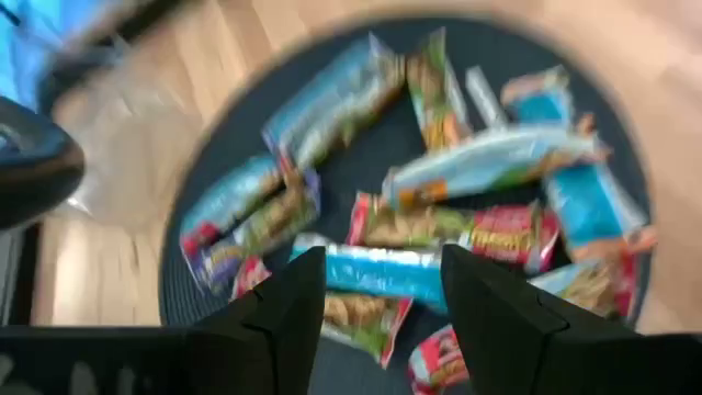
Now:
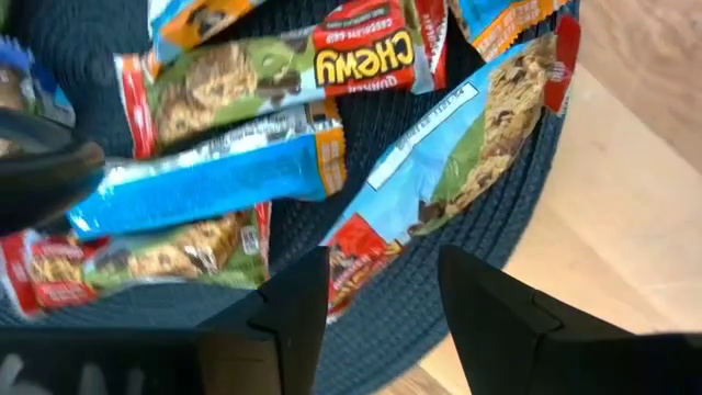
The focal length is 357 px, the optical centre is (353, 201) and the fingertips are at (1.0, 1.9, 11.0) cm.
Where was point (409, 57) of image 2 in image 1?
[528, 245]
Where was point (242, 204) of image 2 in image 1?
[393, 294]
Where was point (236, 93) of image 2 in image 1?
[420, 231]
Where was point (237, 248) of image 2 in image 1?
[378, 321]
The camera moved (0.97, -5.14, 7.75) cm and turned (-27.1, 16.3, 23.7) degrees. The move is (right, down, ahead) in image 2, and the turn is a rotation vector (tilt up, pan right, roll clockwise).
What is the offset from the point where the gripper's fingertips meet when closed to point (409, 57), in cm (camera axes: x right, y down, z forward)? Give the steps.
Same point in image 1: (528, 245)
Lens distortion: small
With the camera's turn undone = (528, 245) rotated by (27.1, -16.3, -23.7) degrees = (394, 22)
Disparity in y = 22 − 57 = -35 px
Pixels from centre = 22 − 201 = -179 px
Depth = (focal length × move down − pixels from centre × move ahead) / disparity = (357 × (-5.14) − (-179) × 7.75) / (-35) = (-1834.98 − (-1387.25)) / (-35) = -447.73 / (-35) = 12.8 cm
Right of the camera = (x − centre x) × depth / focal length = (409 − 353) × 12.8 / 357 = 2.0 cm
Down from the camera = (y − centre y) × depth / focal length = (57 − 201) × 12.8 / 357 = -5.2 cm
From the fingertips = (right, down, depth) − fingertips = (2.0, -5.2, 12.8) − (1.0, 1.9, 11.0) = (1.0, -7.1, 1.8) cm
Would the fingertips close on that exact spot? no
